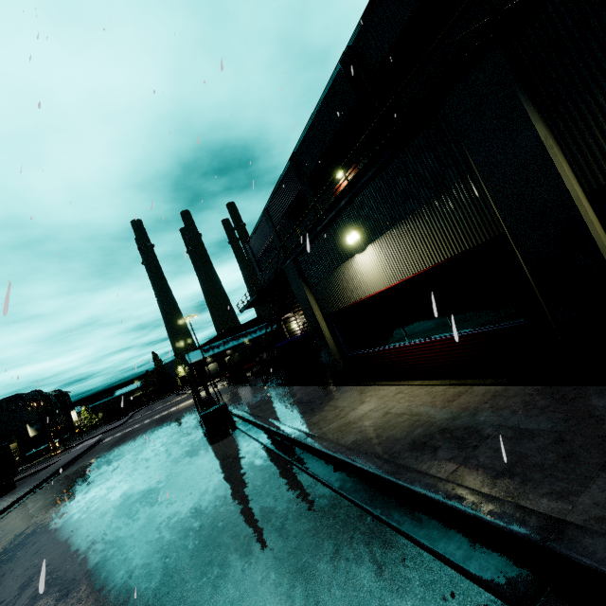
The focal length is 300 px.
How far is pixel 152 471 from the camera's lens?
1123 centimetres

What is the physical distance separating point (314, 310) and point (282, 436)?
4.61m

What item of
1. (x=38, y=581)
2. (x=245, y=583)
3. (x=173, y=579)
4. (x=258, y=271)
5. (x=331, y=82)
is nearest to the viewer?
(x=245, y=583)

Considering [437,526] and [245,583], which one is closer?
[437,526]

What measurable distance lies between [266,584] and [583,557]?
10.4 feet

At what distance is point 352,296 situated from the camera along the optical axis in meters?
9.24

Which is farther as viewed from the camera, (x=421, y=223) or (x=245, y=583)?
(x=421, y=223)

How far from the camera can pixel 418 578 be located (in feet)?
9.36

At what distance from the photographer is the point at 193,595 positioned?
3906 millimetres

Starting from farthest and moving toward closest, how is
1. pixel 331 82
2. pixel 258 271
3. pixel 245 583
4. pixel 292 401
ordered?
pixel 258 271, pixel 331 82, pixel 292 401, pixel 245 583

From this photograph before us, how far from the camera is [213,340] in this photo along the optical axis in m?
73.9

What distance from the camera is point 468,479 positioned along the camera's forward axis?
3.45 metres

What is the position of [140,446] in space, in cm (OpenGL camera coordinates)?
(-997, -880, -1859)

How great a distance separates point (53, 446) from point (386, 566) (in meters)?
63.9

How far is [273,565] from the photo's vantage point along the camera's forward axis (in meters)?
3.82

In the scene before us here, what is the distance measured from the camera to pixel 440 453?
418 centimetres

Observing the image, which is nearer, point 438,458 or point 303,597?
point 303,597

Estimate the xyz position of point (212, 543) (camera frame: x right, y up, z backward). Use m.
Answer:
(-1.45, -3.87, -4.87)

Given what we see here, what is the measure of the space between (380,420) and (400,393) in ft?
4.49

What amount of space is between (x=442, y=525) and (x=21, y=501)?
23494 mm

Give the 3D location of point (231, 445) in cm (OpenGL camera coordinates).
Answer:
(-239, -475, -1011)

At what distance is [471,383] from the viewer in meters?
6.34

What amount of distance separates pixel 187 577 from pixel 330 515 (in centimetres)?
222
